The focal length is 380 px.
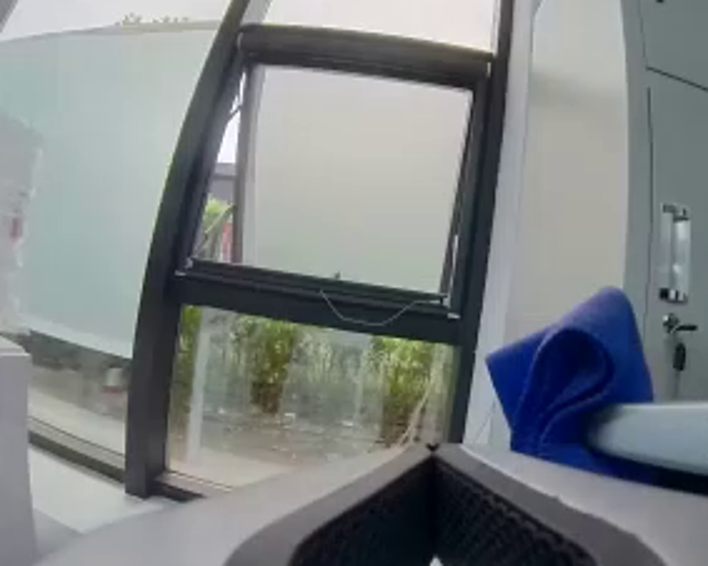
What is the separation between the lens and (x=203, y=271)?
1.110 meters

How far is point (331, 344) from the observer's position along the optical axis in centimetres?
121.5

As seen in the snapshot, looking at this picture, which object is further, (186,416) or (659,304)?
(186,416)

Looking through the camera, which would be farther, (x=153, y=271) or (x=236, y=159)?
(x=236, y=159)

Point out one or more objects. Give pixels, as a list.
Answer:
- window glass [356, 171]

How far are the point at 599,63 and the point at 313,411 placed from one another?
3.920ft

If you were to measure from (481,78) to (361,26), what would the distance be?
19.35 inches

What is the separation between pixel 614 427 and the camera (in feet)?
0.469

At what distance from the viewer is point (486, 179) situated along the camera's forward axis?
1.017m

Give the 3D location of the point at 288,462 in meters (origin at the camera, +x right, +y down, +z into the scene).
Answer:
(-0.233, 0.600, 1.237)

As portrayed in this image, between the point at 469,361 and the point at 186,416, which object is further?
the point at 186,416

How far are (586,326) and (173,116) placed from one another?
1.450 meters

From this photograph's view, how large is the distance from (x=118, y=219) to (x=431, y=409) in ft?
4.020

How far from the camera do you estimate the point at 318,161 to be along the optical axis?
1.304 metres

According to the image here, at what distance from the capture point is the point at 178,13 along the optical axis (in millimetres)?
1302

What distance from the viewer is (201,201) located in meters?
1.147

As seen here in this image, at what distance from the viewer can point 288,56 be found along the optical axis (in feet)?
3.889

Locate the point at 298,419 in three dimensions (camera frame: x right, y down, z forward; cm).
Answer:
(-19.0, 44.7, 123.4)
